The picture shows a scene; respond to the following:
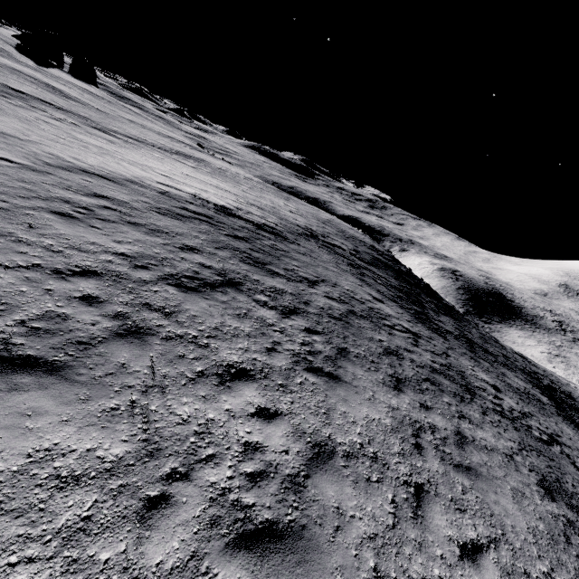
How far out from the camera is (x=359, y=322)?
12328 mm

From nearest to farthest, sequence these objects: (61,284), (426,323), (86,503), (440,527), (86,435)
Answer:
1. (86,503)
2. (86,435)
3. (440,527)
4. (61,284)
5. (426,323)

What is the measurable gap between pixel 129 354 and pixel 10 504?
247 centimetres

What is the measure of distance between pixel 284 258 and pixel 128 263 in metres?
8.41

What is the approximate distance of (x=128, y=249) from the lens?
822 centimetres

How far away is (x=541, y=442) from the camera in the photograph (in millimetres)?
12188

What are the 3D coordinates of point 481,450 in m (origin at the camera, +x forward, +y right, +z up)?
(8.40, 5.58, -4.66)

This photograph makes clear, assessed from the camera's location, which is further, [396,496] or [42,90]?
[42,90]

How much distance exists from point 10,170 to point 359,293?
50.7 ft

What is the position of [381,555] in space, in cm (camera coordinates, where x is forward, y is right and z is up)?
(413, 131, -379)

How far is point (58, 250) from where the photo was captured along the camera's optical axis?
6.73 metres

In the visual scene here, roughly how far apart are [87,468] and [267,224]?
17265 millimetres

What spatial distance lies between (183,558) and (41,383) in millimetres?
2937

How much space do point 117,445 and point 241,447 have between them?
173cm

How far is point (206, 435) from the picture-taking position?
14.6 ft

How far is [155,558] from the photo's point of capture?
2.97 m

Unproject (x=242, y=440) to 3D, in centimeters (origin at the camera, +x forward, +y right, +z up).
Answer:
(465, -75, -242)

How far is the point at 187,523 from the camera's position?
3357mm

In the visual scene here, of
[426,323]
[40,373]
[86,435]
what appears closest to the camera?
[86,435]

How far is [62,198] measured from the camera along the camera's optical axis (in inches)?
363

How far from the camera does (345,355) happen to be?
8906mm

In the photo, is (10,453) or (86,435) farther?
(86,435)

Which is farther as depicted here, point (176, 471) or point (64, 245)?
point (64, 245)
